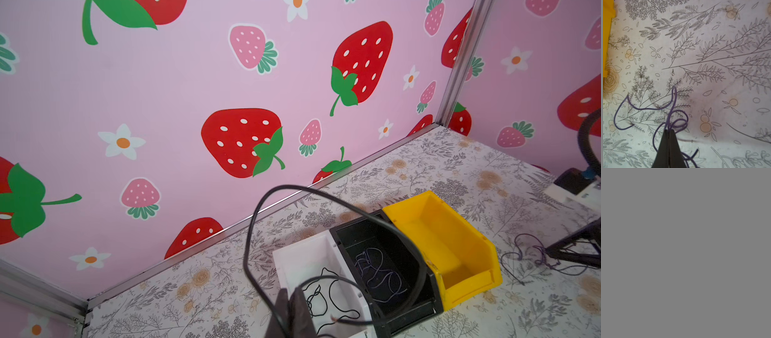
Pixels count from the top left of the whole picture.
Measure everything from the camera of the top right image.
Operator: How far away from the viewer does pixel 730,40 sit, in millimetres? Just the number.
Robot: 123
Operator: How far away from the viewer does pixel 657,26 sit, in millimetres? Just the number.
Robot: 128
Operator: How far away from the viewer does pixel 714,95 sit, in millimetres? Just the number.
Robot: 123
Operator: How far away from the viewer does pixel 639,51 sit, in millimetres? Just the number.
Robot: 129
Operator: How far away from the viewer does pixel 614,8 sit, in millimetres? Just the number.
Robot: 133
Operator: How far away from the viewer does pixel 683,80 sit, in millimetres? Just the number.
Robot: 125
